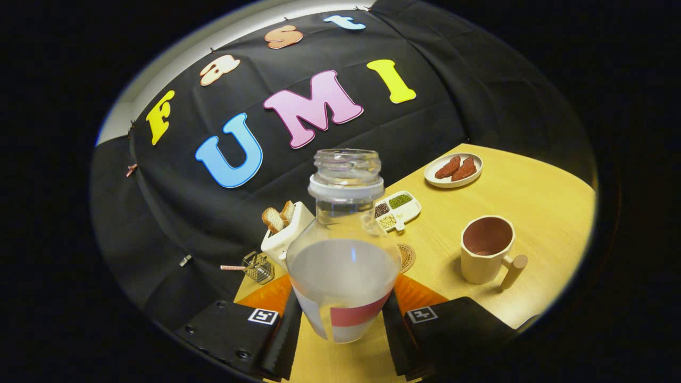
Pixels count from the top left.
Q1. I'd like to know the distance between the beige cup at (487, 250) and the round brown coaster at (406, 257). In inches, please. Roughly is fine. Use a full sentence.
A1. The vector from the beige cup at (487, 250) to the round brown coaster at (406, 257) has a length of 7 inches.

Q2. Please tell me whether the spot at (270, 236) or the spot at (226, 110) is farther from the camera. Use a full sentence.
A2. For the spot at (270, 236) versus the spot at (226, 110), the deeper object is the spot at (226, 110).

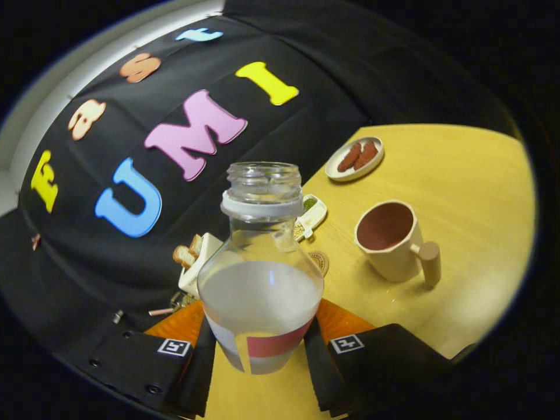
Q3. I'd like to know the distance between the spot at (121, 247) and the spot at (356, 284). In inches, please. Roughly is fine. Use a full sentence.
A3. The vector from the spot at (121, 247) to the spot at (356, 284) has a length of 36 inches.

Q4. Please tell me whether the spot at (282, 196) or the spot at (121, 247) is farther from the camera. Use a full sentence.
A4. For the spot at (282, 196) versus the spot at (121, 247), the deeper object is the spot at (121, 247).

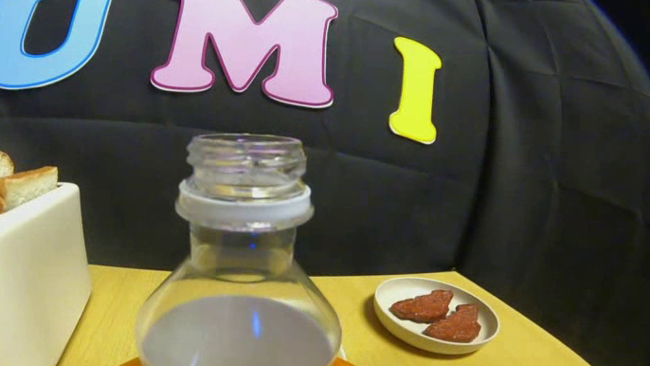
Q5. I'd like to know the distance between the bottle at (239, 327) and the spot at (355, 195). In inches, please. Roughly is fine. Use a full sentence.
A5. The vector from the bottle at (239, 327) to the spot at (355, 195) has a length of 24 inches.

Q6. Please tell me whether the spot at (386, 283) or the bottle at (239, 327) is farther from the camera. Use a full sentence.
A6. For the spot at (386, 283) versus the bottle at (239, 327), the deeper object is the spot at (386, 283).

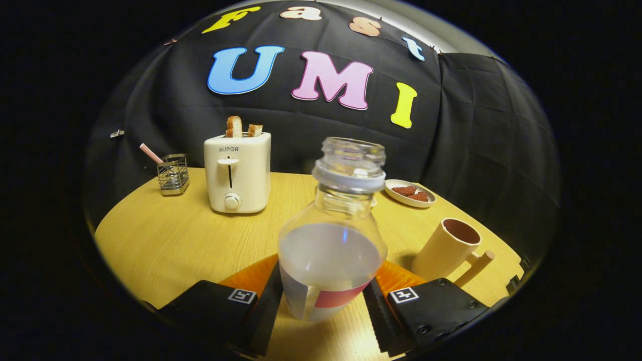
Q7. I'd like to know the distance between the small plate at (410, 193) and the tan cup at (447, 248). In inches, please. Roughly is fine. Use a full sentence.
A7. The vector from the small plate at (410, 193) to the tan cup at (447, 248) has a length of 16 inches.

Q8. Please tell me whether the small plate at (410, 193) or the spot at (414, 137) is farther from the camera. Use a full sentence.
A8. For the small plate at (410, 193) versus the spot at (414, 137), the deeper object is the spot at (414, 137).

